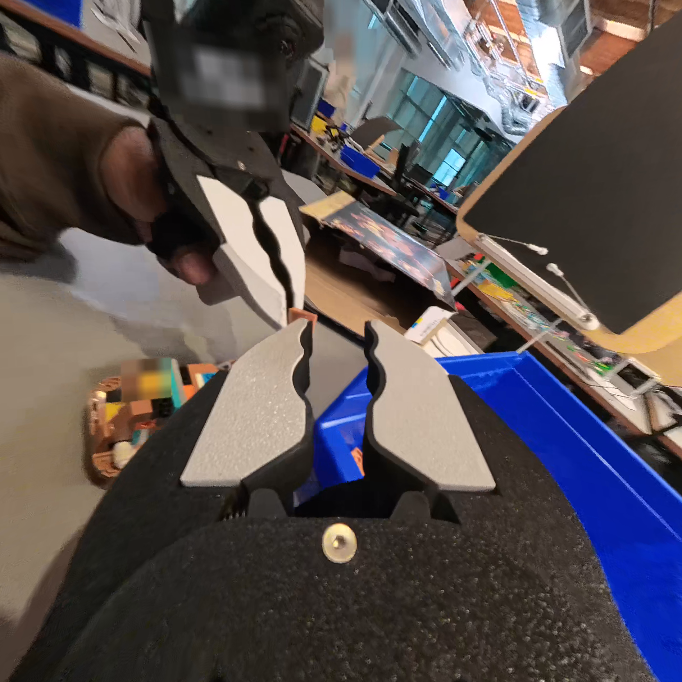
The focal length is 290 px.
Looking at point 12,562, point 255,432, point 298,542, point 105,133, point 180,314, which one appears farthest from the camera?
point 180,314

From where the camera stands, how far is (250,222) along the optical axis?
0.562 ft

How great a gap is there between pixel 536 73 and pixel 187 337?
6961 millimetres

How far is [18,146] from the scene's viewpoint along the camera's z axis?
171mm

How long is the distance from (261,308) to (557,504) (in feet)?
0.485

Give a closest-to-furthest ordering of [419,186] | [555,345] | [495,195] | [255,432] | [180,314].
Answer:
[255,432], [180,314], [495,195], [555,345], [419,186]

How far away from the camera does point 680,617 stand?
18.9 cm

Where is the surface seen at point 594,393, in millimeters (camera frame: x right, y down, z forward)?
(1103, 230, 1269)

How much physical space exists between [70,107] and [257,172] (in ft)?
0.378

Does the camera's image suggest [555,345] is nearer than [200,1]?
No

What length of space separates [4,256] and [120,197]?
0.384ft

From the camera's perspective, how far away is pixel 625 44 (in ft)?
12.172

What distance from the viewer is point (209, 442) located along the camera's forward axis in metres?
0.070

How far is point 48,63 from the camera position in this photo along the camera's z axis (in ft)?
5.252

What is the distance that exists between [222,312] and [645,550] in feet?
1.506

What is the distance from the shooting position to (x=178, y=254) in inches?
6.48

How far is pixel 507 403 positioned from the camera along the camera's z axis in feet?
1.183

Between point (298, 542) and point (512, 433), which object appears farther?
point (512, 433)

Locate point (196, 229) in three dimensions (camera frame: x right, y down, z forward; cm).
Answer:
(-8.2, -6.3, 16.4)

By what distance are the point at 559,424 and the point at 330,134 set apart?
291.9 cm

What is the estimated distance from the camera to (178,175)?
147mm

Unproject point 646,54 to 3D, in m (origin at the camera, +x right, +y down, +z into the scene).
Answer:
(0.428, -0.402, 0.409)
